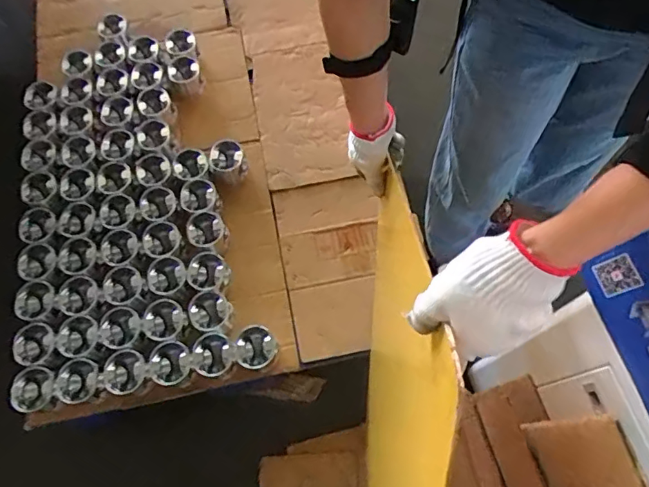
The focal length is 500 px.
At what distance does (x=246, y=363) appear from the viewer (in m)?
0.942

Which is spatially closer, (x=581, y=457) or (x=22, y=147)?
(x=581, y=457)

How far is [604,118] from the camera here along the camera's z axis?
0.699m

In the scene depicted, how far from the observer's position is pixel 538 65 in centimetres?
54.8

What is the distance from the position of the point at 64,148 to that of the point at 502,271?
105.7 centimetres

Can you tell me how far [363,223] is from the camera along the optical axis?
108.2 centimetres

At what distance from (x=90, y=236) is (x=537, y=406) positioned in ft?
2.905

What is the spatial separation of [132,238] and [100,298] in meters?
0.133

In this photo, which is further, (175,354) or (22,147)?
(22,147)

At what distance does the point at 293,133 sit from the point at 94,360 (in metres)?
0.638

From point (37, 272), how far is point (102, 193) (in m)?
0.201

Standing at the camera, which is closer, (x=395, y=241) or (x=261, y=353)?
(x=395, y=241)

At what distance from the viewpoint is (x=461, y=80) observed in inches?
24.38

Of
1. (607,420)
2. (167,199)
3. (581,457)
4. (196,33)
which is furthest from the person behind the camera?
(196,33)

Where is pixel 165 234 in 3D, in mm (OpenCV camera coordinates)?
(-328, -19, 1044)

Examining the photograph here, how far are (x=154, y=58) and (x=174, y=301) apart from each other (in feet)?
1.930

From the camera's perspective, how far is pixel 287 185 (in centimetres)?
113.2

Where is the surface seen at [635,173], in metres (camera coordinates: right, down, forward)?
(0.193, -0.043, 0.311)

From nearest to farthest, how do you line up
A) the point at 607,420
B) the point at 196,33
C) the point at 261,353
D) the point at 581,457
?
1. the point at 607,420
2. the point at 581,457
3. the point at 261,353
4. the point at 196,33

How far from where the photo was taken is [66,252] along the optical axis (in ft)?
3.365

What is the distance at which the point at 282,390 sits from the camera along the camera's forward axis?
3.570 feet

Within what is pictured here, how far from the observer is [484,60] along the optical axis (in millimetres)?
567

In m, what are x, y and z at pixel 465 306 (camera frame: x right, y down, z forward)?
(0.100, 0.045, 0.357)
